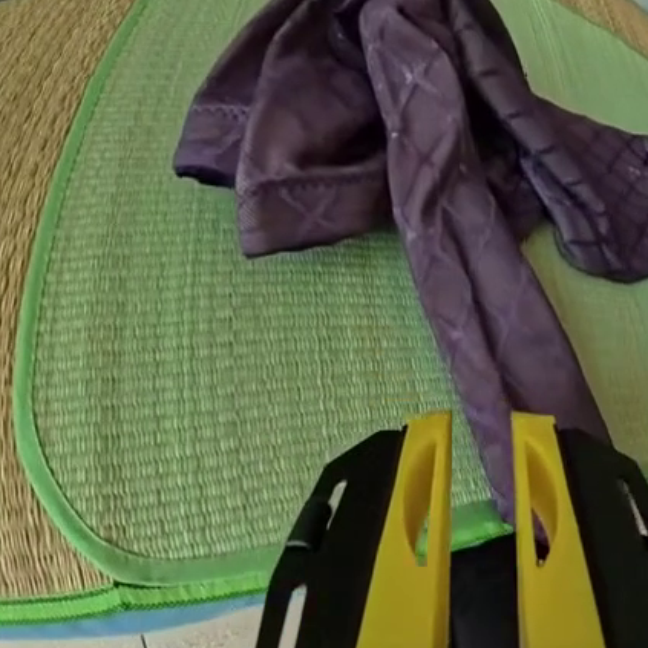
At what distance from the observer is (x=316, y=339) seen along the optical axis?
10.88 inches

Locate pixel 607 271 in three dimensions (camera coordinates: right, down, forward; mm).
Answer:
(262, -63, 353)

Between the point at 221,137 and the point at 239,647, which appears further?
the point at 239,647

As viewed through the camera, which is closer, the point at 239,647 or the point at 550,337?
the point at 550,337

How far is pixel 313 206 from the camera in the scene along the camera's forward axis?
25.4cm

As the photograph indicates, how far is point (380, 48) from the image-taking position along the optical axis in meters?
0.262

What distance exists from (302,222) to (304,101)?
0.247ft

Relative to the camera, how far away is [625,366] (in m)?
0.328

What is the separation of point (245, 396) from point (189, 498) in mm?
65

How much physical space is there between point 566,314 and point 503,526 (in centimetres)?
19.5

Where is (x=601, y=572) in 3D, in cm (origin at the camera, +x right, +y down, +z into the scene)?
(4.8, 4.4, 5.6)

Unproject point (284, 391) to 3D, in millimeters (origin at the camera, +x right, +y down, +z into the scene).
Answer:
(-24, 38, 258)

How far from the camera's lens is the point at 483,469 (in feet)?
0.829

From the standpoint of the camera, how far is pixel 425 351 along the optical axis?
0.289m

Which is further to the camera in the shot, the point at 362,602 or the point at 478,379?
the point at 478,379

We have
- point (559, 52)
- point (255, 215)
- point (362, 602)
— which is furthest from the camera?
point (559, 52)

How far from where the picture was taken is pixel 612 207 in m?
0.394

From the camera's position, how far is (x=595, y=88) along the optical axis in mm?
492

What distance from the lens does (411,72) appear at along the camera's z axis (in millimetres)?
263

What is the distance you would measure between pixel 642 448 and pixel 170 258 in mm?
400

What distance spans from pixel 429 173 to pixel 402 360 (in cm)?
12.1

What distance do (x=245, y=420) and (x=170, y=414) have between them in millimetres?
43

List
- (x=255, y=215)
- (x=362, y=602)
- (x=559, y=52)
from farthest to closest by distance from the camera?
(x=559, y=52) > (x=255, y=215) > (x=362, y=602)
